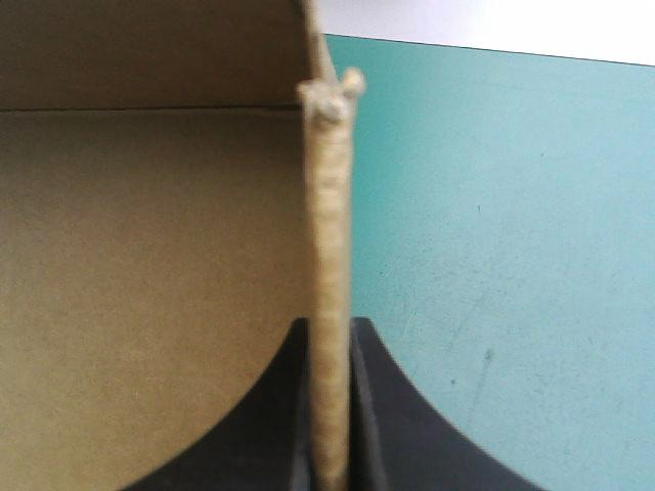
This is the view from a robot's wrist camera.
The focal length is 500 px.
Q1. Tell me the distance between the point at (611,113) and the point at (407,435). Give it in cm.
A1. 55.5

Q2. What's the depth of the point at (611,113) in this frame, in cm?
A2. 52.8

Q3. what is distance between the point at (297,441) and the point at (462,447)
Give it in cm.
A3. 2.3

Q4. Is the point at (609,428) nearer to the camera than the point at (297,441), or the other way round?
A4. point at (297,441)

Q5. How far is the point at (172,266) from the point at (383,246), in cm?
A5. 32.9

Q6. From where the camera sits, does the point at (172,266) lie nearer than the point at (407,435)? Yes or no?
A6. no

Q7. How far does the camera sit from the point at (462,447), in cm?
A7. 7.1

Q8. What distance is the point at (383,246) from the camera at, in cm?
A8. 49.9

